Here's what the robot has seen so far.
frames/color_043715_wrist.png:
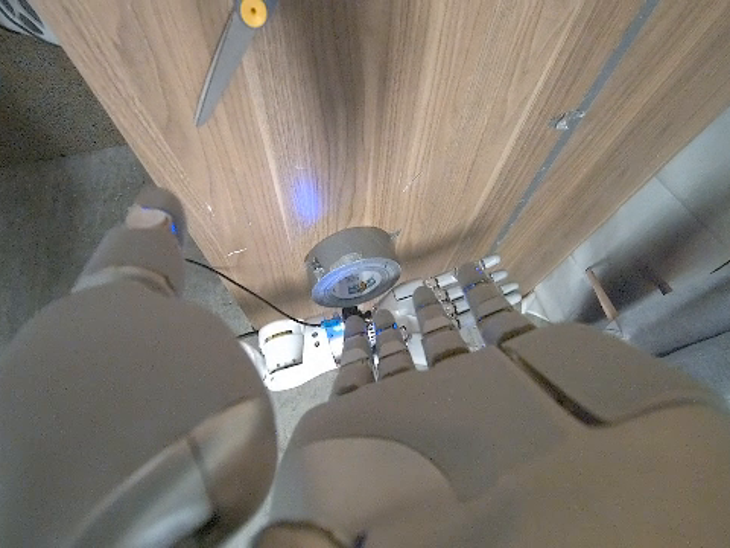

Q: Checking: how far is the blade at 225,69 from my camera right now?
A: ~24.9 centimetres.
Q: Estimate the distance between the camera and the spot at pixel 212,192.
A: ~34.5 centimetres.
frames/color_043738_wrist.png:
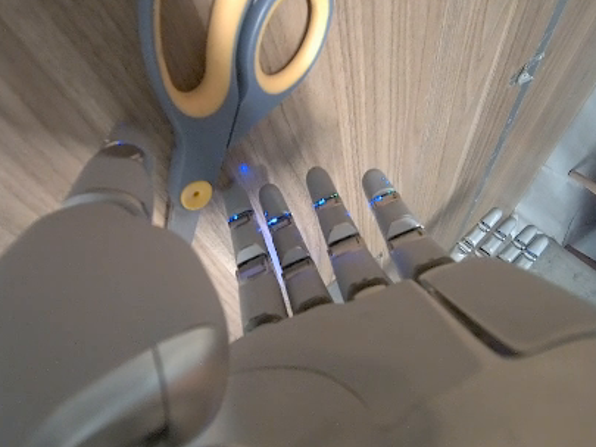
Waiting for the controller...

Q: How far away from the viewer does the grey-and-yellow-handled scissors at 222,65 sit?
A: ~13.0 centimetres.
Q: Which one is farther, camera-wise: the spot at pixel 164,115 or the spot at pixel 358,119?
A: The spot at pixel 358,119.
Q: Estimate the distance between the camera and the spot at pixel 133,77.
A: ~12.2 centimetres.
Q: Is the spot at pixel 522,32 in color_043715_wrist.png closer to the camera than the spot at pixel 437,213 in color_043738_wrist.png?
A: Yes.
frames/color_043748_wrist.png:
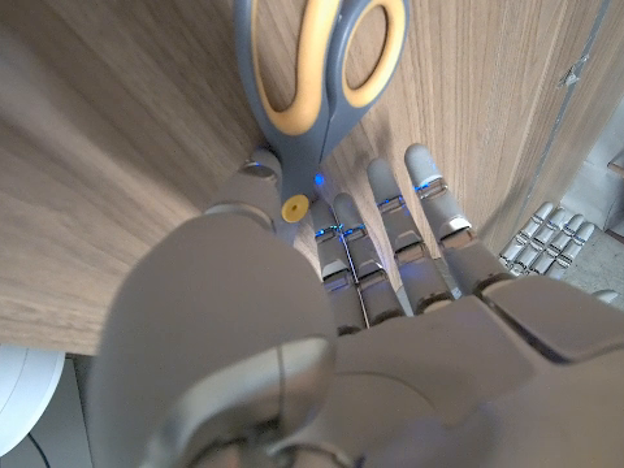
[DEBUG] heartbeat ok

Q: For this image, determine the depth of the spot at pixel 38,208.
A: ~11.5 centimetres.
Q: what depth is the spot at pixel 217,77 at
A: ~11.9 centimetres.
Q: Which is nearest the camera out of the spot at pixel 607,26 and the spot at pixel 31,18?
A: The spot at pixel 31,18.
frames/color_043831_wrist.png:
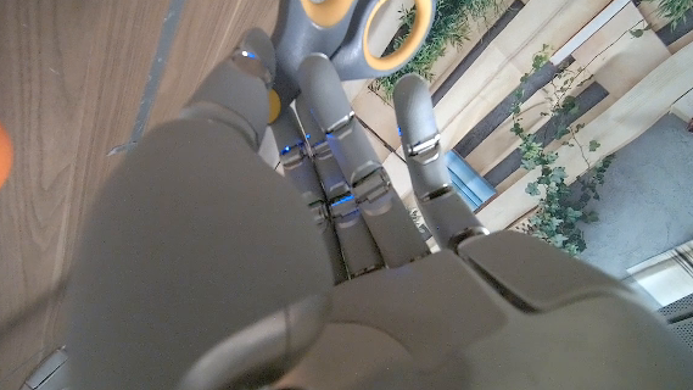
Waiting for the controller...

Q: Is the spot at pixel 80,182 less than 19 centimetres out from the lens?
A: No.
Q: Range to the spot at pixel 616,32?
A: ~43.0 centimetres.
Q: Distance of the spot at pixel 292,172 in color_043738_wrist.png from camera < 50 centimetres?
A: Yes.
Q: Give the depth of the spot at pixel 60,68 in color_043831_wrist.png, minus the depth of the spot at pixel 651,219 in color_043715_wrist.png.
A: -44.9 centimetres.
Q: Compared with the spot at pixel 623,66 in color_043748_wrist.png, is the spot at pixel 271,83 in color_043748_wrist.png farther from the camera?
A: No.
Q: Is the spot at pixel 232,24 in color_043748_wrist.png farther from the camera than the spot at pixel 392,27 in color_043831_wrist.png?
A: No.
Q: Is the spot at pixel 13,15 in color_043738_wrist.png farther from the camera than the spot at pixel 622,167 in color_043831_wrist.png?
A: No.
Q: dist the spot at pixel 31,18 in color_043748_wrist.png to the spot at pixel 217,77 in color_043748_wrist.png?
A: ~4.8 centimetres.
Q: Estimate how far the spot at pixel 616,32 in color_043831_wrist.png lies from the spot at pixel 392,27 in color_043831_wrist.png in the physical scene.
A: ~32.7 centimetres.
